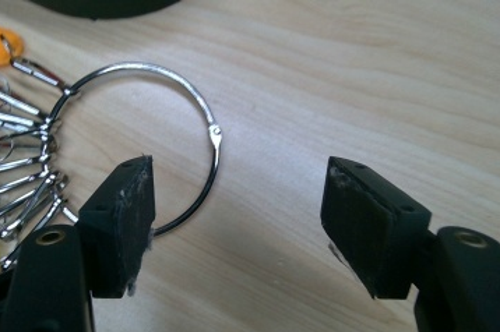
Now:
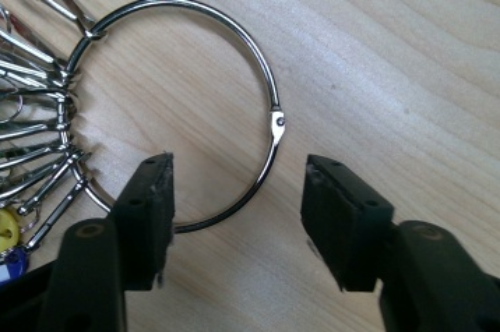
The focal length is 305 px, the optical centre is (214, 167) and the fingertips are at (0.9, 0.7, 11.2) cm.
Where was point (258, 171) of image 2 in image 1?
[207, 175]
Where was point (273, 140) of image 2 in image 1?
[214, 148]
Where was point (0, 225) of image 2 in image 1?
out of view
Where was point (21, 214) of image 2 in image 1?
[3, 238]
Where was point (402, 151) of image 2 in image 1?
[323, 143]
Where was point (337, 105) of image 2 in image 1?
[260, 118]
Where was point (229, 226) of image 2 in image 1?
[192, 228]
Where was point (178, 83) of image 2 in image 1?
[136, 119]
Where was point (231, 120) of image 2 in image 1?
[179, 140]
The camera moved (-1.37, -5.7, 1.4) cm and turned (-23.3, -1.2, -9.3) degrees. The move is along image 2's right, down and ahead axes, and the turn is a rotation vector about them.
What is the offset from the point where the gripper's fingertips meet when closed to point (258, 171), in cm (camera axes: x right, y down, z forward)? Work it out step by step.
In image 1: (207, 175)
Lens distortion: small
Corrected for the turn = (207, 175) rotated by (23.3, 1.2, 9.3) degrees = (223, 45)
Parallax in y = 45 − 171 = -126 px
Pixels from centre = 45 − 167 = -122 px
Depth = (focal length × move down − pixels from centre × move ahead) / parallax = (305 × (-5.7) − (-122) × 1.4) / (-126) = (-1738.5 − (-170.8)) / (-126) = -1567.7 / (-126) = 12.4 cm
Right of the camera = (x − centre x) × depth / focal length = (258 − 214) × 12.4 / 305 = 1.8 cm
Down from the camera = (y − centre y) × depth / focal length = (171 − 167) × 12.4 / 305 = 0.2 cm
From the fingertips = (right, down, depth) − fingertips = (1.8, 0.2, 12.4) − (0.9, 0.7, 11.2) = (0.9, -0.5, 1.2) cm
Would the fingertips close on that exact spot? maybe
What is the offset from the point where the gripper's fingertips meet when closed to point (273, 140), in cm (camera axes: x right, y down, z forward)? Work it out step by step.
In image 1: (214, 148)
Lens distortion: small
Corrected for the turn = (214, 148) rotated by (23.3, 1.2, 9.3) degrees = (235, 14)
Parallax in y = 14 − 140 = -126 px
Pixels from centre = 14 − 167 = -153 px
Depth = (focal length × move down − pixels from centre × move ahead) / parallax = (305 × (-5.7) − (-153) × 1.4) / (-126) = (-1738.5 − (-214.2)) / (-126) = -1524.3 / (-126) = 12.1 cm
Right of the camera = (x − centre x) × depth / focal length = (273 − 214) × 12.1 / 305 = 2.3 cm
Down from the camera = (y − centre y) × depth / focal length = (140 − 167) × 12.1 / 305 = -1.1 cm
From the fingertips = (right, down, depth) − fingertips = (2.3, -1.1, 12.1) − (0.9, 0.7, 11.2) = (1.4, -1.8, 0.9) cm
Would the fingertips close on that exact spot? maybe
